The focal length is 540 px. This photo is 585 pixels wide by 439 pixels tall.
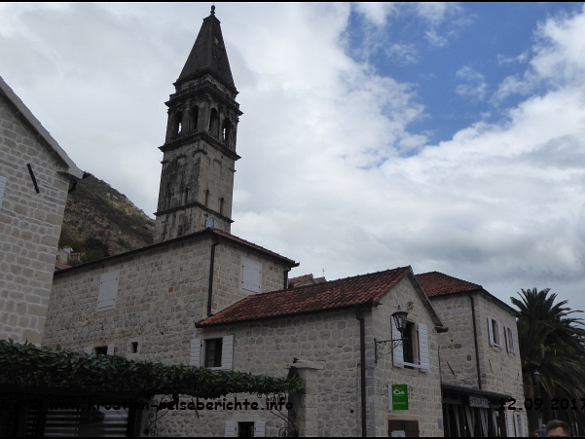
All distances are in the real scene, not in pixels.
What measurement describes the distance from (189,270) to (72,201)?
183 feet

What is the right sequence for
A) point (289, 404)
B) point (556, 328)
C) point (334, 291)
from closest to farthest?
point (289, 404)
point (334, 291)
point (556, 328)

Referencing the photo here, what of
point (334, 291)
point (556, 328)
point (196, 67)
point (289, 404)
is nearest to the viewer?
point (289, 404)

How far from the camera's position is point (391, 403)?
1447 centimetres

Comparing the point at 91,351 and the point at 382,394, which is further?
the point at 91,351

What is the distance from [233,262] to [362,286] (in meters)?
6.03

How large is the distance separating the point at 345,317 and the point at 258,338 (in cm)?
325

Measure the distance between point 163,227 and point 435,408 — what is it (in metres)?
26.2

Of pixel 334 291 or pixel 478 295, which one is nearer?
pixel 334 291

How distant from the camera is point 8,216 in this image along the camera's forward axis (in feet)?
43.3

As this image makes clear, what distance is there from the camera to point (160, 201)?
39.0 metres

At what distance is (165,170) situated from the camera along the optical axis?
39792 millimetres

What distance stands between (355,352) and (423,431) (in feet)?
11.2

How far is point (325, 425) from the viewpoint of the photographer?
14560 millimetres

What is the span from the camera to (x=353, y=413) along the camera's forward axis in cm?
1413

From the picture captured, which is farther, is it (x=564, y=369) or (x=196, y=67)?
(x=196, y=67)

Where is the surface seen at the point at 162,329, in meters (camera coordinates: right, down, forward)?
(-4.84, 4.08, 19.99)

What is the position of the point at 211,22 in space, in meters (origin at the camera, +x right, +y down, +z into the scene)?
(-6.77, -16.49, 45.07)

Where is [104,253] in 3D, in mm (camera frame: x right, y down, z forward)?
(-21493, 3897, 61840)

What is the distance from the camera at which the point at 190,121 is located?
4000 cm

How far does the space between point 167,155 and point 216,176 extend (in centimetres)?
427

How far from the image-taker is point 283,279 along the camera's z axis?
23034 millimetres

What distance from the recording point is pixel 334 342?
1522 centimetres
